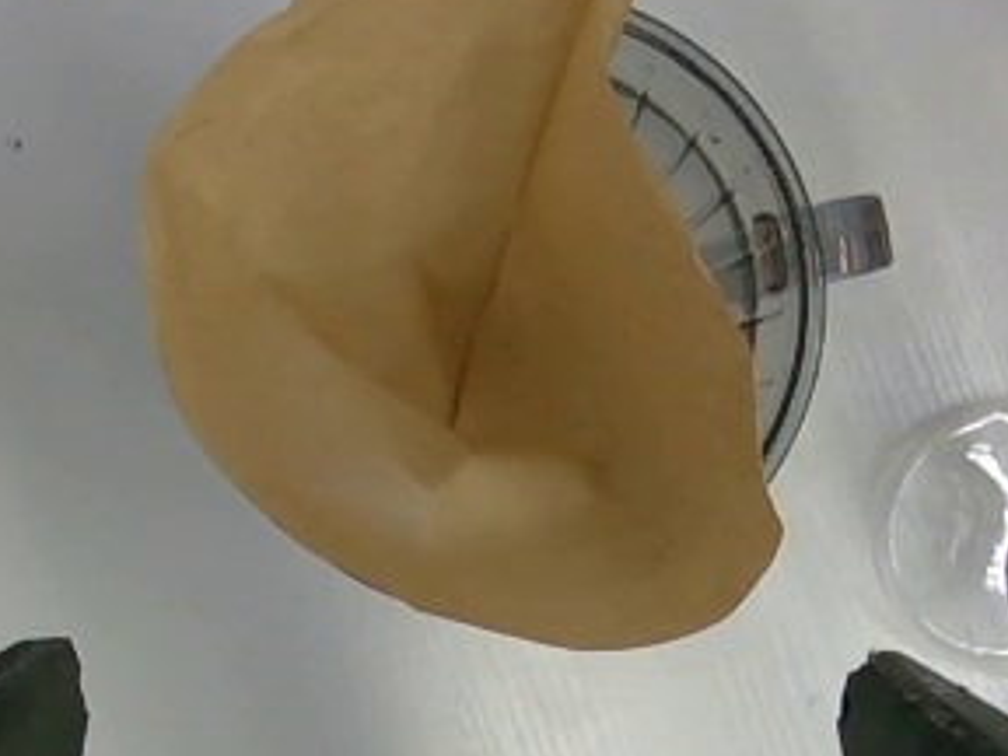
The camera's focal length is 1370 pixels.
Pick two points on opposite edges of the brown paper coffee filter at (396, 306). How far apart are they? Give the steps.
Physical span ~ 8.0 cm
Opposite edges: (161, 353), (690, 249)
Span in pixels = sqrt((690 - 161)**2 + (353 - 249)**2) = 539 px
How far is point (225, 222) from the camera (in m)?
0.22
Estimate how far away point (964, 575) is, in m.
0.45
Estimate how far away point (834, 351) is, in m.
0.44
